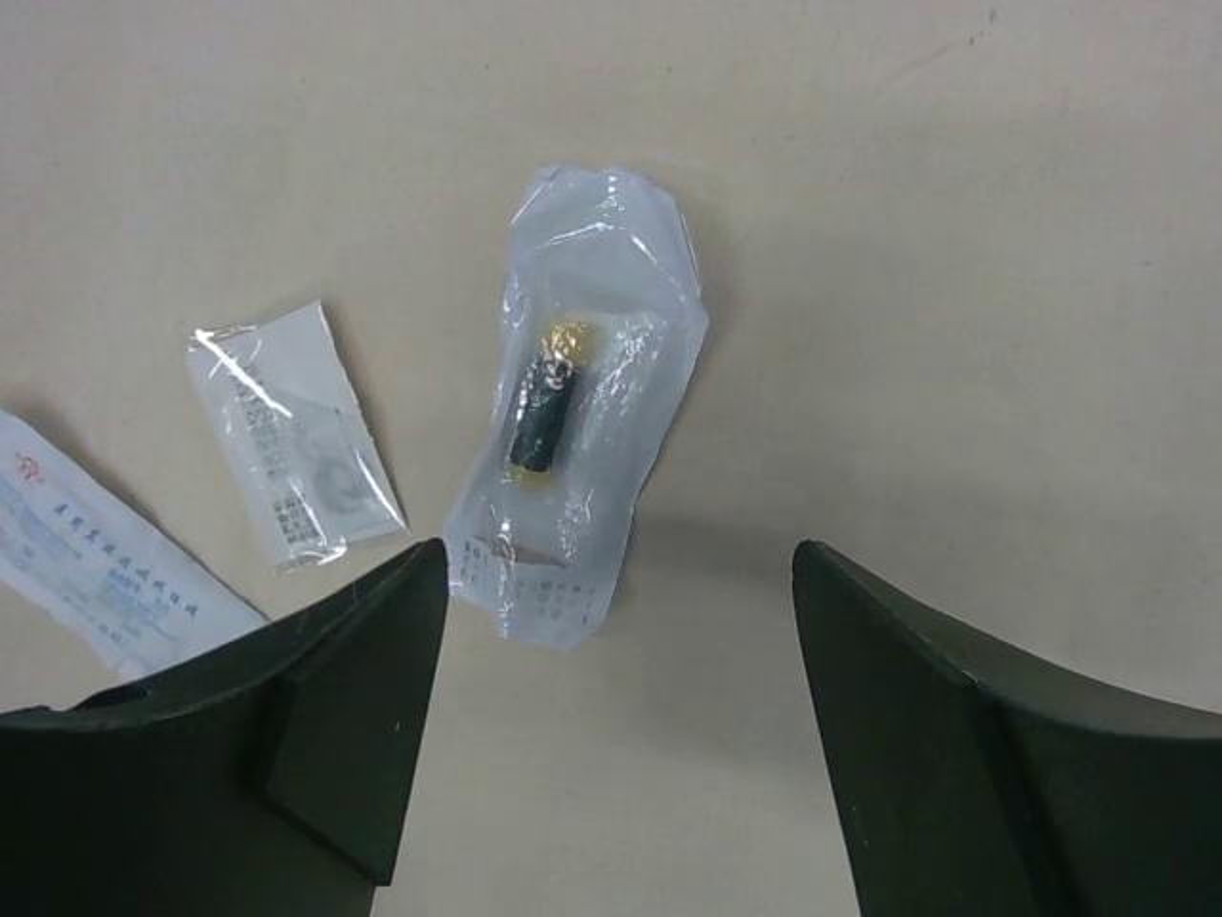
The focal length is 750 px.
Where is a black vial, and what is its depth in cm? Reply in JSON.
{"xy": [545, 407], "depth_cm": 18.4}
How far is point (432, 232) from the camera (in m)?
0.19
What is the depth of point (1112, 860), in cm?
5.7
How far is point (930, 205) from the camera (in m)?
0.16
